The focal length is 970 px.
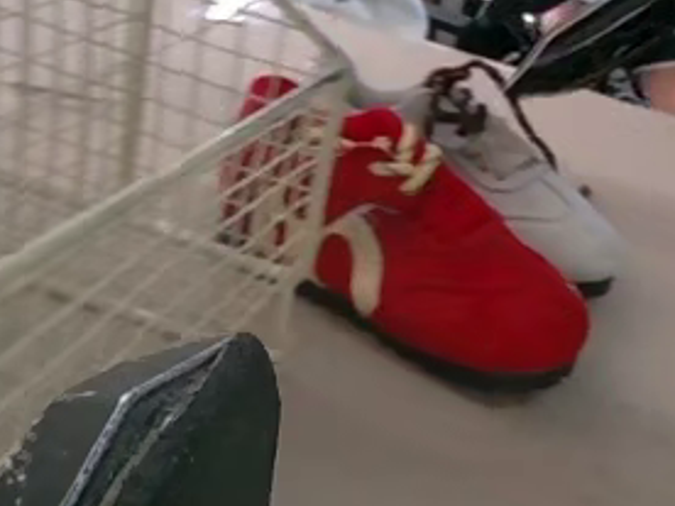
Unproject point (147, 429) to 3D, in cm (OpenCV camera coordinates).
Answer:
(-1.4, 1.3, 7.4)

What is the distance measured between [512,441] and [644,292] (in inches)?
5.75

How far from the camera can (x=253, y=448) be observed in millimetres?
91

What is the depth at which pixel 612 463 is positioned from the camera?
32.4cm

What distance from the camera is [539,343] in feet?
1.121

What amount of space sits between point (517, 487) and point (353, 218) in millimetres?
117

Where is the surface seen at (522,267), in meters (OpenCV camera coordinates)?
(0.069, 0.005, 0.354)

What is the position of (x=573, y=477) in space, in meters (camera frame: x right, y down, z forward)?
(0.079, 0.075, 0.314)

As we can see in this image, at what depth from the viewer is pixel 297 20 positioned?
303 mm

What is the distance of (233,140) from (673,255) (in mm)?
321

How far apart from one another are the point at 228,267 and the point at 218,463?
11.59 inches

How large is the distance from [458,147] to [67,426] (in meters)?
0.348

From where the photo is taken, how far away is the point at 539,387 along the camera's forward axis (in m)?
0.356

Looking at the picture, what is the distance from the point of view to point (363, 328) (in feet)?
1.232

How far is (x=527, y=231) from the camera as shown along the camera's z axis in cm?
39.8

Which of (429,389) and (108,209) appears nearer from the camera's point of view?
(108,209)

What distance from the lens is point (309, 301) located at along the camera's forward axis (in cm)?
38.5

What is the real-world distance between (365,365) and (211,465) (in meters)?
0.276

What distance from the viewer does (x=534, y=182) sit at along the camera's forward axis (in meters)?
0.408
